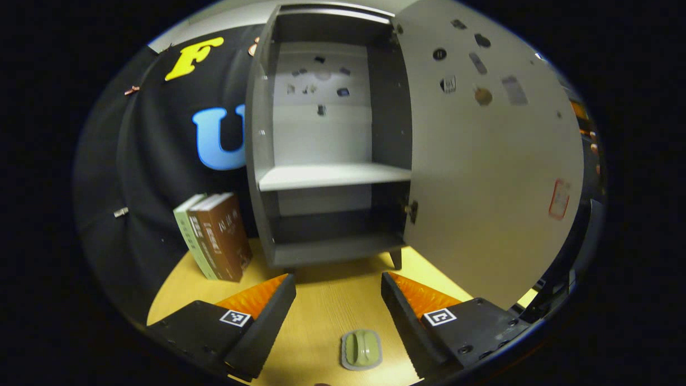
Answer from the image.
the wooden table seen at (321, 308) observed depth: 35.3 cm
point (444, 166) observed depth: 29.9 cm
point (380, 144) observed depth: 58.6 cm
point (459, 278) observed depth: 25.1 cm
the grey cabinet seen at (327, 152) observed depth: 62.5 cm
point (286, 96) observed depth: 53.1 cm
